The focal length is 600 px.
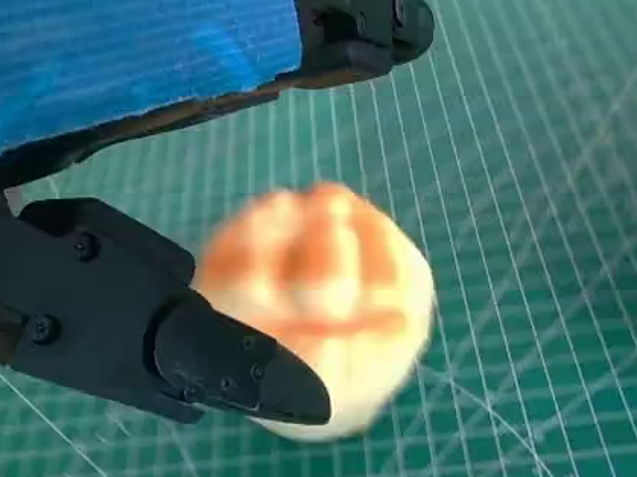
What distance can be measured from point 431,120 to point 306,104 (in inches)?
2.37

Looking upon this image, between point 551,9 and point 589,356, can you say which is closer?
point 589,356

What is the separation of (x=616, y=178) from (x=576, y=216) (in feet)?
0.079

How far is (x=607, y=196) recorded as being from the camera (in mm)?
221

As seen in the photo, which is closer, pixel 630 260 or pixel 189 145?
pixel 630 260

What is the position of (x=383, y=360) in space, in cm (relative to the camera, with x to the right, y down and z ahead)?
(1.7, 3.1, 15.3)

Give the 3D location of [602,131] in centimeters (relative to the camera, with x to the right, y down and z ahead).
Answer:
(11.4, -4.3, 24.0)

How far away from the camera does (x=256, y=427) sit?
7.59 inches

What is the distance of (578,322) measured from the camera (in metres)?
0.194

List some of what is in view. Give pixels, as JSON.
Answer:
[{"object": "roll", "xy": [318, 286]}]

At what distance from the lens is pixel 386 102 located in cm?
27.3

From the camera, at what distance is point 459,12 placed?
0.990 ft

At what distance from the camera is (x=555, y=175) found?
231mm

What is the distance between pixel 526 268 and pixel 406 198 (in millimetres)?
54

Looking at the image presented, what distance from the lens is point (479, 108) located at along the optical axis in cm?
26.0

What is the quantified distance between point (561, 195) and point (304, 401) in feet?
0.501

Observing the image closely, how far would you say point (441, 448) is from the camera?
0.585ft
